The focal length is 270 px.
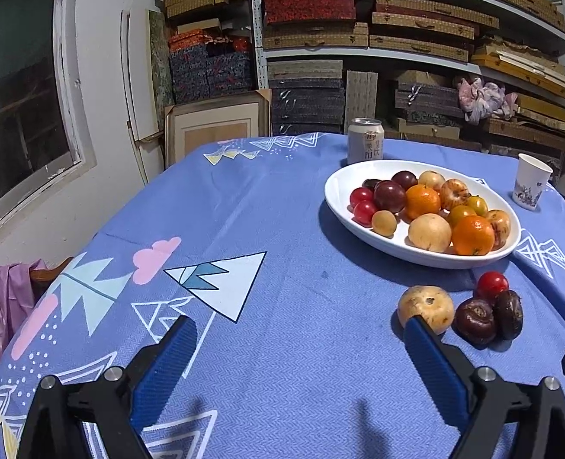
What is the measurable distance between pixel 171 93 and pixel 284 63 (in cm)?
75.8

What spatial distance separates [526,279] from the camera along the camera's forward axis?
0.196 m

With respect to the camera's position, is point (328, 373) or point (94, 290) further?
point (94, 290)

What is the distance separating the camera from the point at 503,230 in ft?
0.692

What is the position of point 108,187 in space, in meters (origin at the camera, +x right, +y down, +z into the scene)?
(-0.902, -0.230, 1.156)

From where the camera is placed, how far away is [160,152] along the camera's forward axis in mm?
1491

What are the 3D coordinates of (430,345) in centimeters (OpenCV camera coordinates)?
(5.4, 4.2, 8.0)

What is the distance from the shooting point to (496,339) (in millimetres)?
150

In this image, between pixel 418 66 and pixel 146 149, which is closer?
pixel 418 66

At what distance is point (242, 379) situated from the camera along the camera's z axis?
0.161 metres

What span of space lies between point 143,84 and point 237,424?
5.408ft

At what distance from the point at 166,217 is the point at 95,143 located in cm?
109.5

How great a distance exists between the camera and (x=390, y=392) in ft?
0.456

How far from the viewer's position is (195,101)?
4.497ft

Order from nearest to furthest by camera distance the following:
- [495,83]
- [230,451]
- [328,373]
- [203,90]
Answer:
[230,451]
[328,373]
[495,83]
[203,90]

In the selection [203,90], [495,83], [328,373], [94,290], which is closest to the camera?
[328,373]

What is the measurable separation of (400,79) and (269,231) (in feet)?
4.293

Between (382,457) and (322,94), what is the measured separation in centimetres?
143.2

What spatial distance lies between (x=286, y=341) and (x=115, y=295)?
7.45 inches

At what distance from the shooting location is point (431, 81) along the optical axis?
3.565 ft

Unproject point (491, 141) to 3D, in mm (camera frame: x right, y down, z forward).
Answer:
(1091, -492, 1028)

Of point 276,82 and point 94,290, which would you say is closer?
point 94,290

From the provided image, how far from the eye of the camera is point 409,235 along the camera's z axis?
0.814 feet
